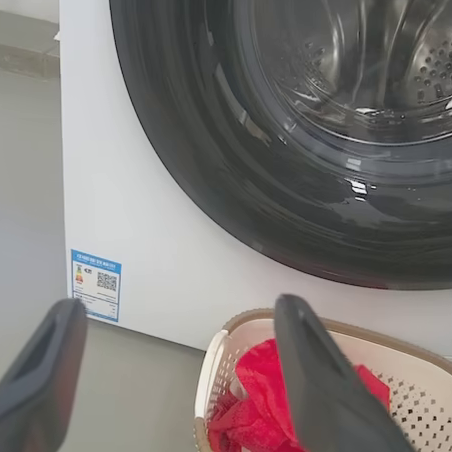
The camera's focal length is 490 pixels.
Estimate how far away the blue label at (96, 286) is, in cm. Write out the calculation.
True size ~ 6.5 cm
Edges: (72, 285), (120, 287)
Apparent size = sqrt((120 - 72)**2 + (287 - 285)**2) = 48 px
Distance from the camera = focal length * true size / apparent size = 490 * 6.5 / 48 = 66.4 cm
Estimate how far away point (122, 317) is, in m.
0.659
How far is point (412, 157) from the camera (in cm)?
47.3
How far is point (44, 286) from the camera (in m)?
0.706
